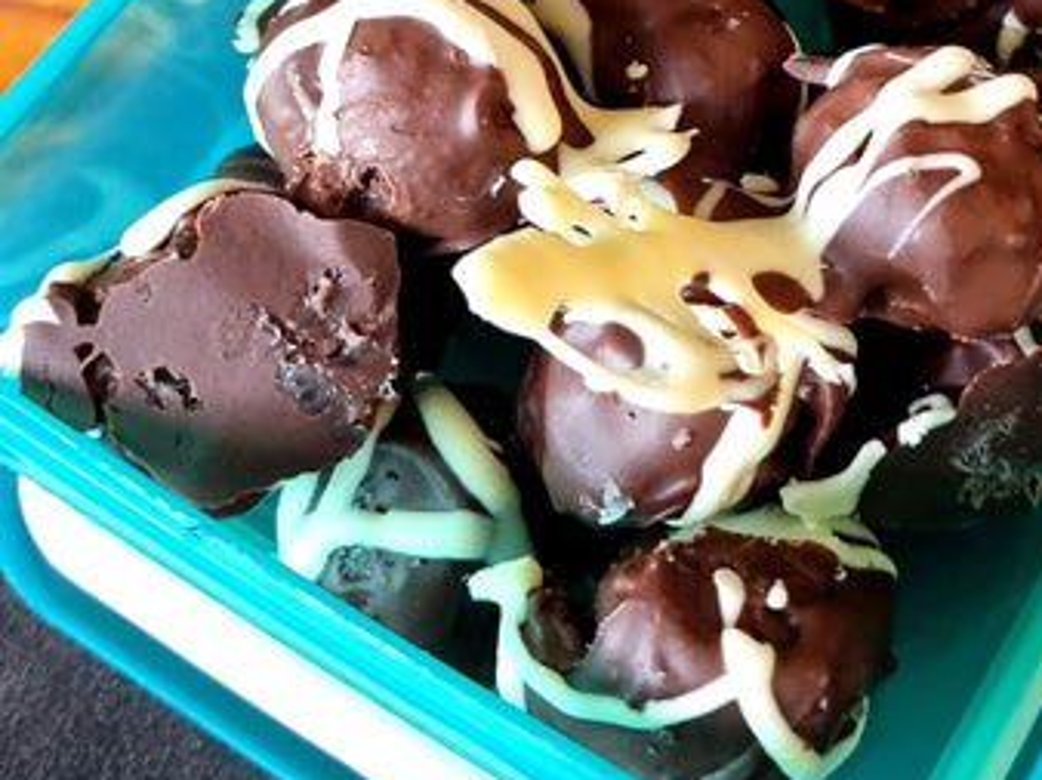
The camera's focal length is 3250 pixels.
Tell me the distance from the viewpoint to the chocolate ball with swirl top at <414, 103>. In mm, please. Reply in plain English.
The chocolate ball with swirl top at <414, 103> appears at a camera distance of 348 mm.

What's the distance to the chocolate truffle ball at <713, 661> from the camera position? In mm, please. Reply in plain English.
The camera sees the chocolate truffle ball at <713, 661> at a depth of 340 mm.

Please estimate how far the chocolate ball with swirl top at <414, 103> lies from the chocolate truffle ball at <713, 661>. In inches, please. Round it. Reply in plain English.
The distance separating the chocolate ball with swirl top at <414, 103> and the chocolate truffle ball at <713, 661> is roughly 3 in.

